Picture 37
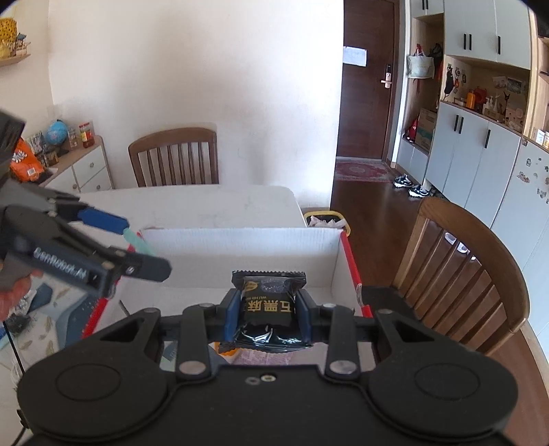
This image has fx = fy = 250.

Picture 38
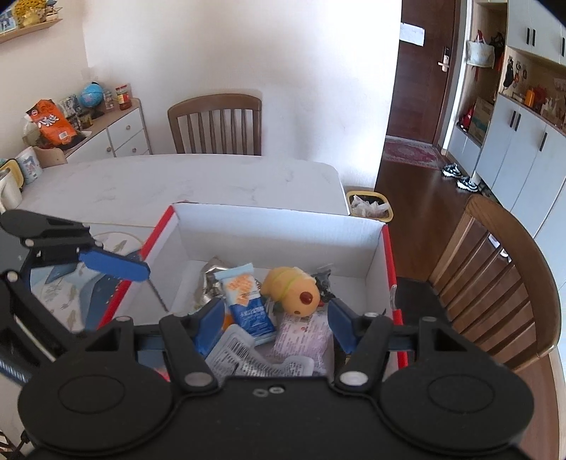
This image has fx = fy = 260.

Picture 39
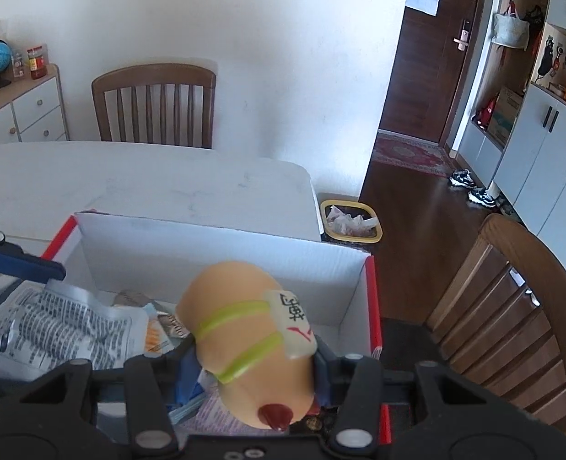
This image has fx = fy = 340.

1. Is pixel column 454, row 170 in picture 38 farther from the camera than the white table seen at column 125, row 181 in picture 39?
yes
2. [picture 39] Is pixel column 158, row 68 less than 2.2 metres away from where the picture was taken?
yes
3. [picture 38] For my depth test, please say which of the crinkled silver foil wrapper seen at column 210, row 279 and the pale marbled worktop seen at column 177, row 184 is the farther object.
the pale marbled worktop
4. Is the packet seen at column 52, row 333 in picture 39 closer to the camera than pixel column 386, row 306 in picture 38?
yes
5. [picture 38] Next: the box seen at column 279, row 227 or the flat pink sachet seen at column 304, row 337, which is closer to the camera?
the flat pink sachet
